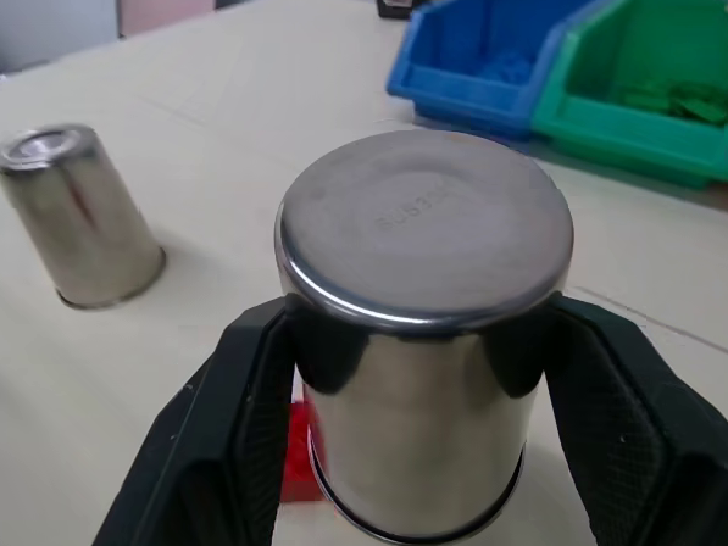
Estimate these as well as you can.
Operator: Say the depth of the surface at [507, 294]. Give it in cm. Round it. Answer in JSON.
Robot: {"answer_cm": 7}
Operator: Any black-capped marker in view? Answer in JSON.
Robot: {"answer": false}
Operator: Looking at this photo, is the surface at [706, 177] farther from the camera than the surface at [335, 155]? Answer in JSON.
Robot: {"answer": true}
